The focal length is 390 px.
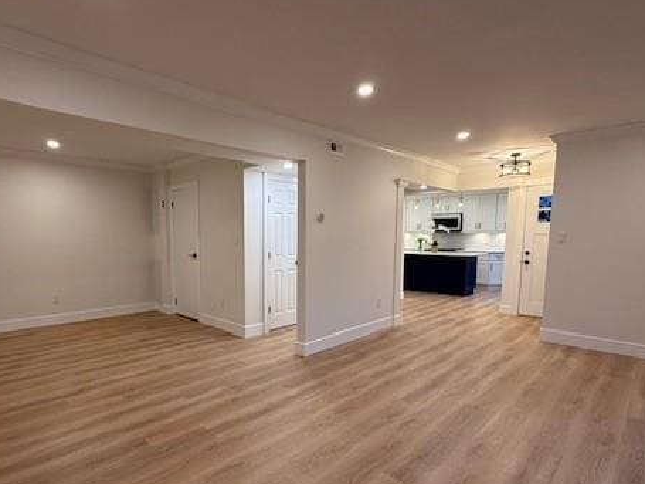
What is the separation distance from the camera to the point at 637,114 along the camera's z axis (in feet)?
13.9

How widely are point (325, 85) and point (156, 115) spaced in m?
1.30

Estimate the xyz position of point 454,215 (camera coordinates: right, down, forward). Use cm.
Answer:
(303, -57, 968)

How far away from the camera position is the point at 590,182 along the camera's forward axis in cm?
490

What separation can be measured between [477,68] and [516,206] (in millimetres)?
4359

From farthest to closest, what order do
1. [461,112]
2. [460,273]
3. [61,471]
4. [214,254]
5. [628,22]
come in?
[460,273], [214,254], [461,112], [628,22], [61,471]

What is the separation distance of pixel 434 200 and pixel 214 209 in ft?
20.6

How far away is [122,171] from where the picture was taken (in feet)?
20.1

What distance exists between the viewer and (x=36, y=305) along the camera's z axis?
5.09m

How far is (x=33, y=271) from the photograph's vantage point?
5.08 m

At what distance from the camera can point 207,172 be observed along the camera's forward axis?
5.45m

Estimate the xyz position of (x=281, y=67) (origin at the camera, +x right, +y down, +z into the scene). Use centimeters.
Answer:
(-30, -118, 277)

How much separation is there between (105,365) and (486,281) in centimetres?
867

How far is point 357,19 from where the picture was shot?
2224mm

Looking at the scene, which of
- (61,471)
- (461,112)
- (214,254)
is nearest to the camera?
(61,471)

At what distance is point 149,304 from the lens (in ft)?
21.1

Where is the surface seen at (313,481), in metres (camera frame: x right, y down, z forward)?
(-0.05, 1.35, 2.08)

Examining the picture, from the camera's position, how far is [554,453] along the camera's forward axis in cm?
252

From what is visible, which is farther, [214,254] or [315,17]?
[214,254]

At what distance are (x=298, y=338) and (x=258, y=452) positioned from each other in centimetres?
198

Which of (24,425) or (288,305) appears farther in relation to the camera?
(288,305)

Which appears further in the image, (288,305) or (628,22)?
(288,305)

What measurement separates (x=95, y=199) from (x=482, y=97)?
17.7ft
